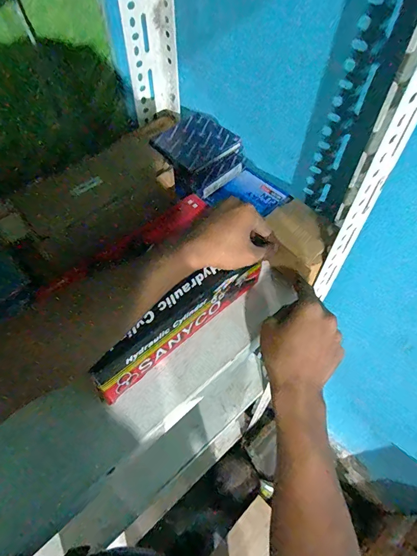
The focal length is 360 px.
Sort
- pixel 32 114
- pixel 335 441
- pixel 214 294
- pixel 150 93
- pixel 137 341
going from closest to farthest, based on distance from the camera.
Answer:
1. pixel 137 341
2. pixel 214 294
3. pixel 32 114
4. pixel 150 93
5. pixel 335 441

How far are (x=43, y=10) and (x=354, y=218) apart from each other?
1.484 ft

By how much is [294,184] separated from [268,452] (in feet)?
3.17

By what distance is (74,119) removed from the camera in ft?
1.83

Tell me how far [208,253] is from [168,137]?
0.845 ft

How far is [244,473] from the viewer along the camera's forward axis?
46.51 inches

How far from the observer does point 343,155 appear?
1.468ft

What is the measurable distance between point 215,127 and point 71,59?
0.745 ft

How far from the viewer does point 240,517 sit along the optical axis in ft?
3.61

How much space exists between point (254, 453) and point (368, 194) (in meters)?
1.06

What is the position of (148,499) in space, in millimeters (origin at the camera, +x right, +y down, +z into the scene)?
(-132, 486, 791)

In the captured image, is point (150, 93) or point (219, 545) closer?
point (150, 93)

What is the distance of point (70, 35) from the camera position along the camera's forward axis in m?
0.48

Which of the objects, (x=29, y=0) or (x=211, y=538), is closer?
(x=29, y=0)

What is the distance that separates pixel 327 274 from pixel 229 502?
38.09 inches

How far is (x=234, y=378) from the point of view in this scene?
3.044ft

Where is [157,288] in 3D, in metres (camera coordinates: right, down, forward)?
(-0.057, 0.012, 0.406)

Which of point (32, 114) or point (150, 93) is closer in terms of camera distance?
point (32, 114)

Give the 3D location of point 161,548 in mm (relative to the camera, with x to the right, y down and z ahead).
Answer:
(-144, 834, 1111)

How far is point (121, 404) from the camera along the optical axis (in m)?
0.44

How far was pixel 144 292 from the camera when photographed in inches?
15.81

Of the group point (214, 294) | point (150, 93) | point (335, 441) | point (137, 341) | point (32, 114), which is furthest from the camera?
point (335, 441)

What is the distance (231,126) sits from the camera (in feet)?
1.89
